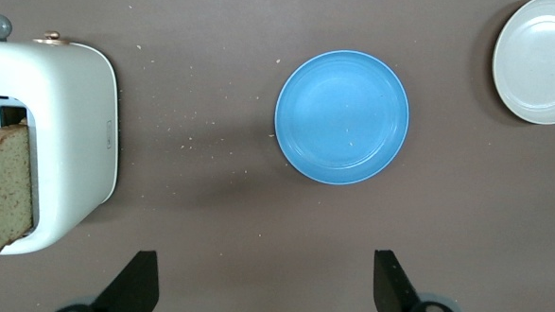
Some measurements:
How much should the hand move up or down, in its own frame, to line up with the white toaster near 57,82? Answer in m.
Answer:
You'd move 0.081 m up.
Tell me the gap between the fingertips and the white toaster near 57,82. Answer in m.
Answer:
I'd put it at 0.319 m.
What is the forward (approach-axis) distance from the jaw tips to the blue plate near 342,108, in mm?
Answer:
About 390 mm, forward only.
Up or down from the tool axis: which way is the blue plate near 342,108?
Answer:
To aim directly at the blue plate near 342,108, the end effector must shift, in its own frame, up.
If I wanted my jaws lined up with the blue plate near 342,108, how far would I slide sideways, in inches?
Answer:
Probably 3.4 in to the right.
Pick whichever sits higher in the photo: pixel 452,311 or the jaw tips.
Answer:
In the photo, the jaw tips appear higher than pixel 452,311.
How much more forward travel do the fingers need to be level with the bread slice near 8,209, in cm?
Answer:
I'd say 17.8 cm.
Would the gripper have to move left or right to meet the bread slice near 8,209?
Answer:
Confirmed: left.
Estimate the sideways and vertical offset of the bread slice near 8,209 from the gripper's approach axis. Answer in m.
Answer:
Move 0.258 m to the left and 0.039 m down.
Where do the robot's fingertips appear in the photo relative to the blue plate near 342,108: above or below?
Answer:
In the photo, the robot's fingertips are below the blue plate near 342,108.
